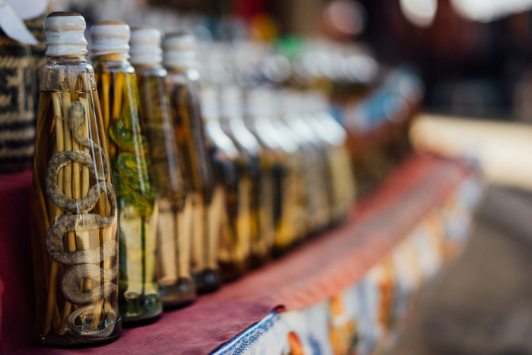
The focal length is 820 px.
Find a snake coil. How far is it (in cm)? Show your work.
Location: (82, 224)
Edge pixels: (73, 103), (91, 336)
Apparent size = √((91 − 73)² + (336 − 103)²) = 234 px
True size ≈ 17.4 cm
Distance = focal length × true size ÷ apparent size = 820 × 17.4 ÷ 234 = 61.0 cm
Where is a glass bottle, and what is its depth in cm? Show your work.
Location: (74, 199)
Edge pixels: (64, 12), (78, 345)
Apparent size = √((78 − 64)² + (345 − 12)²) = 333 px
True size ≈ 24.9 cm
Distance = focal length × true size ÷ apparent size = 820 × 24.9 ÷ 333 = 61.3 cm
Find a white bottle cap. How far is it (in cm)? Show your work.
Location: (64, 33)
Edge pixels: (64, 12), (65, 55)
Apparent size = √((65 − 64)² + (55 − 12)²) = 43 px
True size ≈ 3.1 cm
Distance = focal length × true size ÷ apparent size = 820 × 3.1 ÷ 43 = 59.1 cm
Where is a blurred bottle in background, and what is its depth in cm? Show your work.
Location: (192, 156)
Edge pixels: (176, 33), (210, 291)
Apparent size = √((210 − 176)² + (291 − 33)²) = 260 px
True size ≈ 24.5 cm
Distance = focal length × true size ÷ apparent size = 820 × 24.5 ÷ 260 = 77.3 cm
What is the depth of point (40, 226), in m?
0.614
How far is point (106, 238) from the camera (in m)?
0.621
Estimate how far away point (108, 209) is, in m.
0.621
